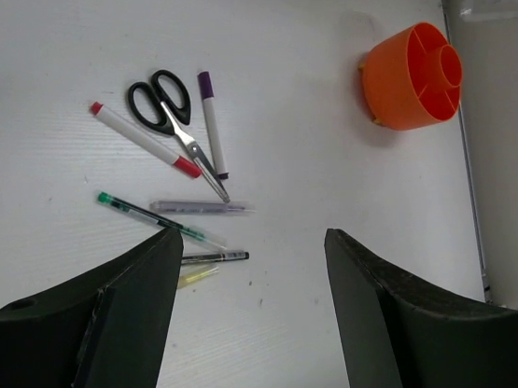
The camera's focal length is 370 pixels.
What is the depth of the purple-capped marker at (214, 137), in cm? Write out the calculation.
Physical size ~ 12.3 cm
Edges: (203, 72), (222, 180)
Apparent size = sqrt((222 - 203)**2 + (180 - 72)**2) = 110 px
Distance = focal length * physical size / apparent size = 370 * 12.3 / 110 = 41.4 cm
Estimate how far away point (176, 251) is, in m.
0.142
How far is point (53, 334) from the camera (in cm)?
6.0
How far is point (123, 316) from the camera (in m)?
0.089
